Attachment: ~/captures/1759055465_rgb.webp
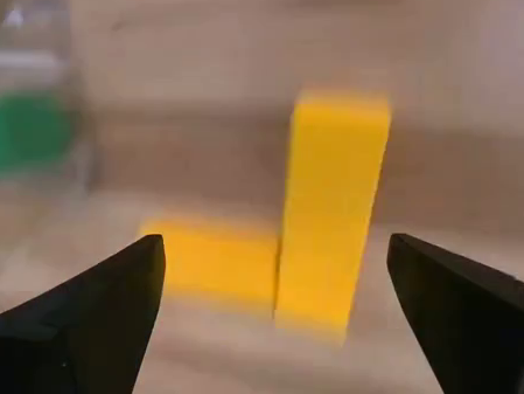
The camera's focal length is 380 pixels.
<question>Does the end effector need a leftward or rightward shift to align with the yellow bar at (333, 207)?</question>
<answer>Right</answer>
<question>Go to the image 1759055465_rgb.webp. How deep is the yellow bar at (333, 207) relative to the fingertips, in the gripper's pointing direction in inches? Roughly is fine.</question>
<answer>1 in</answer>
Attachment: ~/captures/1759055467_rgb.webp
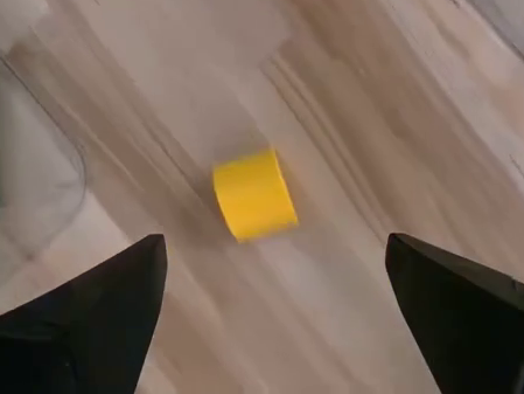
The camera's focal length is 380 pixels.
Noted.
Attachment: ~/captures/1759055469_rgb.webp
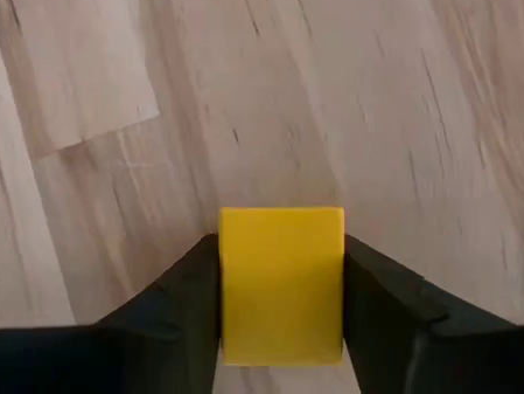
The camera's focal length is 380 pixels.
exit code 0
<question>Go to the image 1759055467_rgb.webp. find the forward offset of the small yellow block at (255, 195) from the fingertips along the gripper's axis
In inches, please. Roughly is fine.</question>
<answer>2 in</answer>
